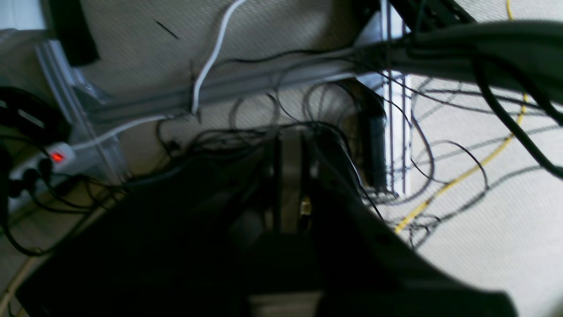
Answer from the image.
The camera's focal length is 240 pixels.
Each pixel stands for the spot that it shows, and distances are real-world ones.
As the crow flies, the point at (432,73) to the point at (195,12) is 53.6 cm.
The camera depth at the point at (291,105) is 66.3 cm.
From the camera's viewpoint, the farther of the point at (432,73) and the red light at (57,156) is the red light at (57,156).
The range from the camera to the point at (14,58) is 60.9 cm.
